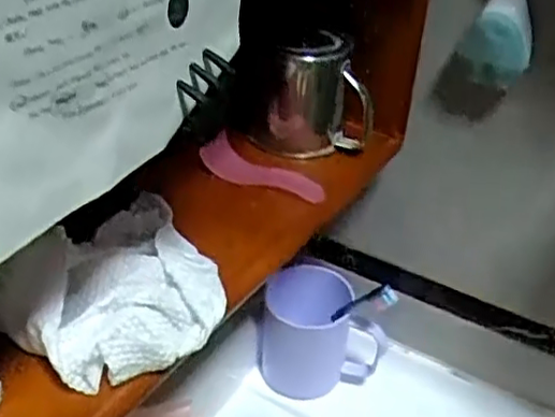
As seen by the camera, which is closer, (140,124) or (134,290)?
(140,124)

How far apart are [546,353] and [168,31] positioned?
48.3cm

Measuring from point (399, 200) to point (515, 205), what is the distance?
10.7cm

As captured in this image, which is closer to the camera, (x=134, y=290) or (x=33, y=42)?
(x=33, y=42)

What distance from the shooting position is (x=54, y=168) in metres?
0.237

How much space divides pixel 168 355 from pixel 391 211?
1.184 feet

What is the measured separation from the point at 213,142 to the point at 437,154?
189mm

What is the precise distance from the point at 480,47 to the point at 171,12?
31.9cm

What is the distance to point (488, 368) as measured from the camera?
650 millimetres

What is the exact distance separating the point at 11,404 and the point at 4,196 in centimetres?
14.3

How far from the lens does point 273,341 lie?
2.181ft

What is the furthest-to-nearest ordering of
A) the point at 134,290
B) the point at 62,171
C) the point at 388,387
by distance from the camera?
the point at 388,387, the point at 134,290, the point at 62,171

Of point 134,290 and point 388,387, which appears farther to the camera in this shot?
point 388,387

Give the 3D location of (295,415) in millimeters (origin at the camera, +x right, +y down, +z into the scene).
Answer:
(17, 196, 656)

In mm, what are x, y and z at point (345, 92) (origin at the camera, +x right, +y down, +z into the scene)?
(50, -85, 507)

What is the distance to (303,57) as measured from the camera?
48.7 centimetres

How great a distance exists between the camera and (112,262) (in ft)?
1.229

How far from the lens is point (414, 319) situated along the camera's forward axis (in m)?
0.670

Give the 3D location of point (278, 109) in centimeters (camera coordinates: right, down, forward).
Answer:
(0.1, -7.5, 52.3)

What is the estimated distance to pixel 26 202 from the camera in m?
0.229

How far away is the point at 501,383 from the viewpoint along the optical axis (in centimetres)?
65.2

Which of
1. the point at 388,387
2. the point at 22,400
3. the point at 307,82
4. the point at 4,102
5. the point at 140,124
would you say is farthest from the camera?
the point at 388,387

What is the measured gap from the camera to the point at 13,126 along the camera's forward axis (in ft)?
0.718
